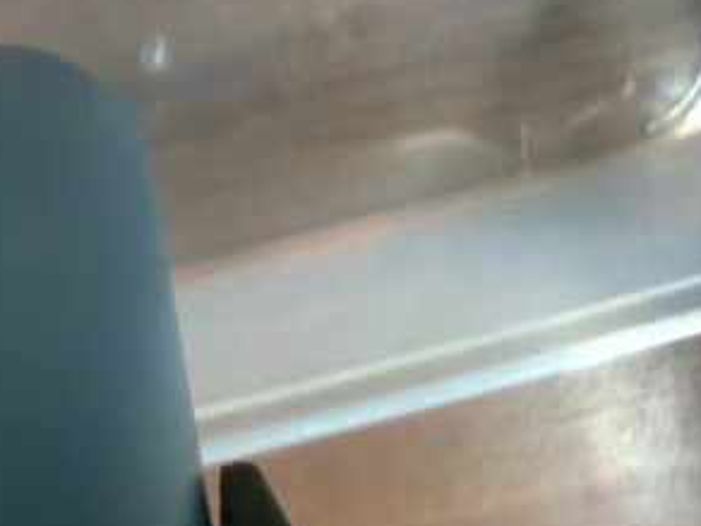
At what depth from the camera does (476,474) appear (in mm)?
353

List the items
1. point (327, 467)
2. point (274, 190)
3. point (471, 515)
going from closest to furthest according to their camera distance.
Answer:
1. point (274, 190)
2. point (327, 467)
3. point (471, 515)

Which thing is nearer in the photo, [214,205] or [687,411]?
[214,205]

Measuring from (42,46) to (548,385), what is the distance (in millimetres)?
241

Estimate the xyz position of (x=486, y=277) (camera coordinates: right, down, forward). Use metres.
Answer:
(0.041, 0.004, 0.259)

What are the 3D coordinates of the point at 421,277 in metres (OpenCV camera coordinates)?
(0.025, 0.005, 0.309)

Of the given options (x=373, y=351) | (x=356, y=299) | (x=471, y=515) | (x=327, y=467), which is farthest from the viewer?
(x=471, y=515)

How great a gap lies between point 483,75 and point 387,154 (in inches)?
1.72

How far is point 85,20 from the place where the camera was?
0.249 metres

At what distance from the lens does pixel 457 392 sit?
215 millimetres

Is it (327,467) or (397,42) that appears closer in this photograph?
(397,42)

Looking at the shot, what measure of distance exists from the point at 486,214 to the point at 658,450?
0.473 ft

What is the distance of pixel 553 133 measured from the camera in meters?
0.302

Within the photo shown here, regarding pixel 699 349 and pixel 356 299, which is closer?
pixel 356 299

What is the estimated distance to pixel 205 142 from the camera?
273 millimetres

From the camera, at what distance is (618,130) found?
307 mm

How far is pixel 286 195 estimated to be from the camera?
0.942 feet

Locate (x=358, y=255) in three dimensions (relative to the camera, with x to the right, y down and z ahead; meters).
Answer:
(0.002, -0.003, 0.303)

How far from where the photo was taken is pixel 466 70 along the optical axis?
0.285 meters

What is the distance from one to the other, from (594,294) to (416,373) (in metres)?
0.057

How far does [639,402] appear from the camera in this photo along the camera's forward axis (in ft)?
1.170

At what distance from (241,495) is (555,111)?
0.807 feet
